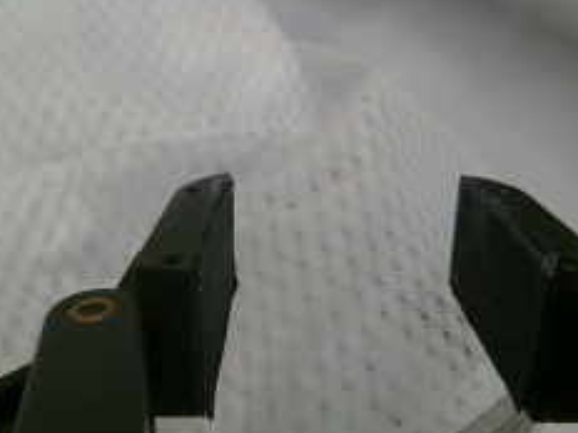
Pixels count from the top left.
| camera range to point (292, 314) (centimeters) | 18.0 |
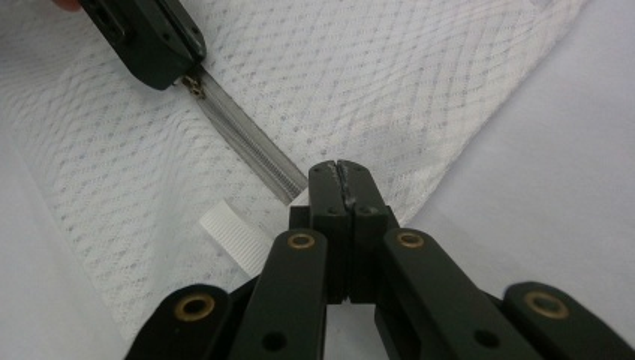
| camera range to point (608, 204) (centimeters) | 10.2 |
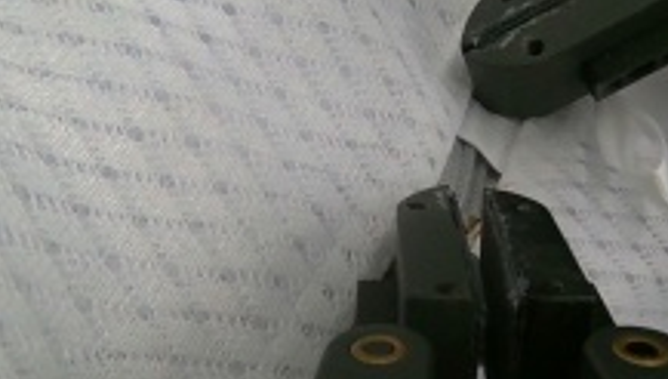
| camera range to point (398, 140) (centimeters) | 12.2 |
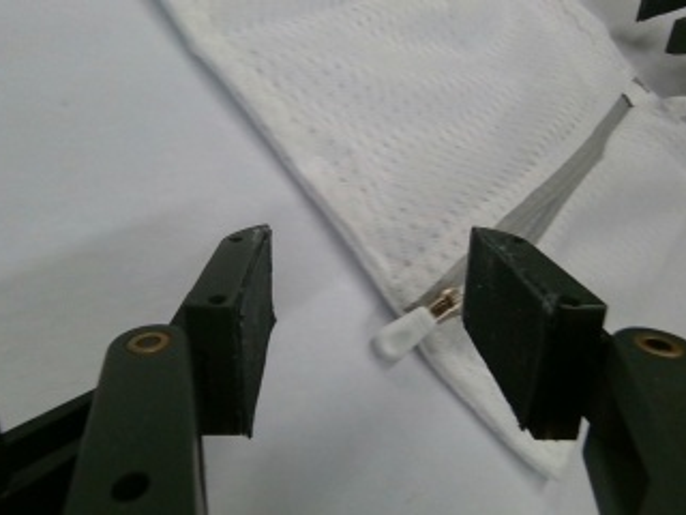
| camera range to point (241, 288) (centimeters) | 7.8 |
